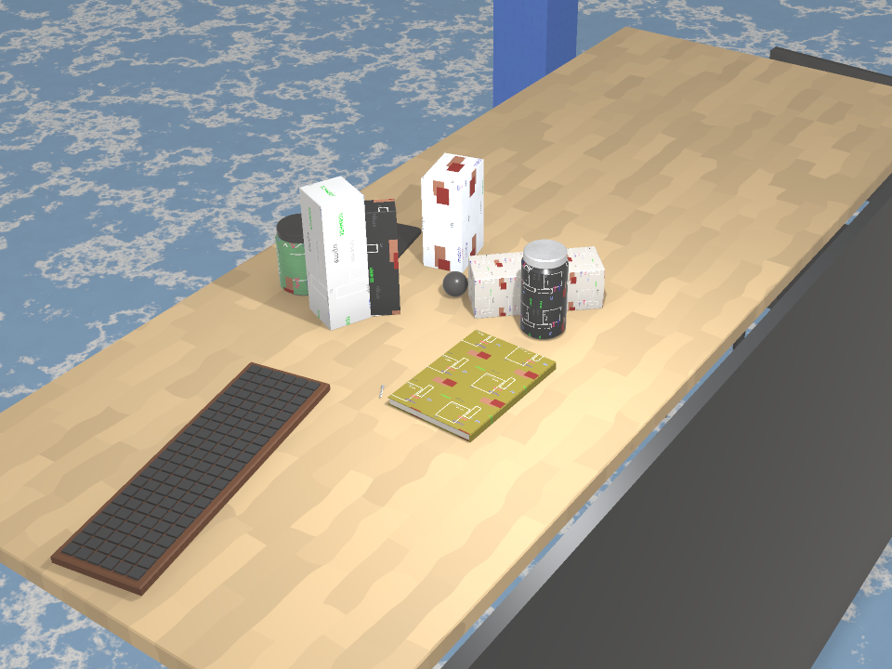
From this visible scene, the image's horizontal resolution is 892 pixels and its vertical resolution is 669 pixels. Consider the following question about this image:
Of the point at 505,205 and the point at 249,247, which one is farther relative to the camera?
the point at 249,247

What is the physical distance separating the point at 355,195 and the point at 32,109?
3418 mm

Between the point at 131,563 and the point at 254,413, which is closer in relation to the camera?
the point at 131,563

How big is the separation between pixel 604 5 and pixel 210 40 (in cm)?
173.5

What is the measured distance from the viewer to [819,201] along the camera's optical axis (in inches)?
87.72

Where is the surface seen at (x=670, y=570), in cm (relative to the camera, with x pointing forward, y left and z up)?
(155.4, -27.2, -28.5)

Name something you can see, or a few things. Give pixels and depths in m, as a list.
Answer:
- box [452,212]: 1.990 m
- keyboard [190,479]: 1.615 m

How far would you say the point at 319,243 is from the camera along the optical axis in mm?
1848

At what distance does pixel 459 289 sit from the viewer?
1966mm

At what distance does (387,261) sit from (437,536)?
502 mm

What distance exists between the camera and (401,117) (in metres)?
4.743

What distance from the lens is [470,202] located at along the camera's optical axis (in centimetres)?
201.3

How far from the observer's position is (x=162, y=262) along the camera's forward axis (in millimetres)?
3900

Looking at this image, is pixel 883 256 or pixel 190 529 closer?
pixel 190 529

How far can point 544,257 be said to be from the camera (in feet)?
5.959

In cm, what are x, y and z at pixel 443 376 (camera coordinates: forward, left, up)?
(179.4, 0.3, -5.9)

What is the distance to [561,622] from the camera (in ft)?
4.271

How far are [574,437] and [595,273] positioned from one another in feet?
1.053
